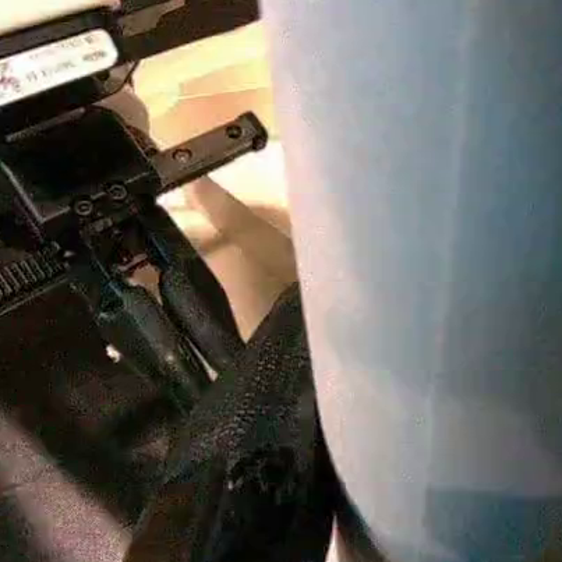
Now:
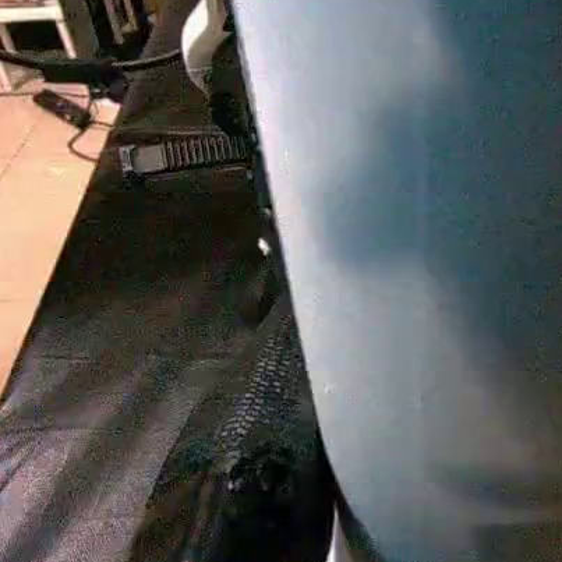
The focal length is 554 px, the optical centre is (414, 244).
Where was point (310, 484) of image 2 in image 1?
on the gripper
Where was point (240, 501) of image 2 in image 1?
on the gripper
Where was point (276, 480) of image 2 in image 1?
on the gripper
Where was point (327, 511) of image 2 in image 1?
on the gripper
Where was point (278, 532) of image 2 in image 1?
on the gripper
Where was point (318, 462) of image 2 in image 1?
on the gripper
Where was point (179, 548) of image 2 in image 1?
on the gripper
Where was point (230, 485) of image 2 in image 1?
on the gripper
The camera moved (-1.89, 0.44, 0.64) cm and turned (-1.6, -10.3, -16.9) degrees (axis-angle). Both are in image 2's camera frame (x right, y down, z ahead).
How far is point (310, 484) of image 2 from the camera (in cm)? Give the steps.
Same point in image 1: it moves with the camera, so can't triangulate
Depth ~ 7.1 cm
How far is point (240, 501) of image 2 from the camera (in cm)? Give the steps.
Same point in image 1: it moves with the camera, so can't triangulate
Depth ~ 6.1 cm
